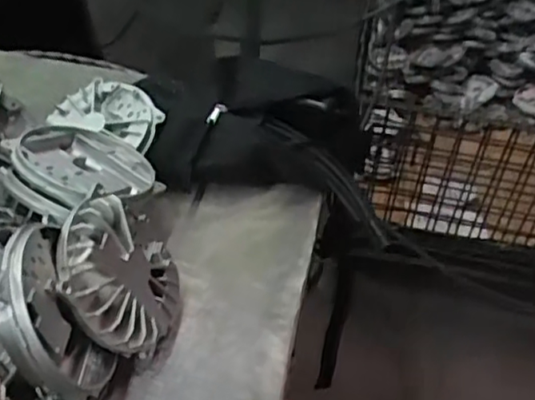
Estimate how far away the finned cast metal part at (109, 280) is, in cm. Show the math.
Edges: (115, 195), (115, 353)
Real span ≈ 10.9 cm
Span in the image = 353 - 195 = 158 px
Focal length ≈ 630 px
Distance = focal length * real span / span in the image = 630 * 10.9 / 158 = 43.5 cm
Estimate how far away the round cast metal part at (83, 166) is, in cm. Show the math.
Edges: (11, 158), (155, 177)
Real span ≈ 11.7 cm
Span in the image = sqrt((155 - 11)^2 + (177 - 158)^2) = 145 px
Distance = focal length * real span / span in the image = 630 * 11.7 / 145 = 50.8 cm
